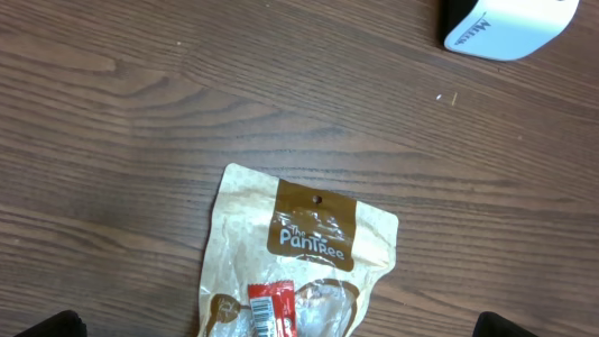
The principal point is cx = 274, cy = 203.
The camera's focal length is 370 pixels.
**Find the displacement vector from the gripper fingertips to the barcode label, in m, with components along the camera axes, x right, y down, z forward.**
(-0.008, 0.039, 0.168)

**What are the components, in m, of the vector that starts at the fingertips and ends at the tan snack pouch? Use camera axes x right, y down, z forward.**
(0.018, -0.011, 0.181)

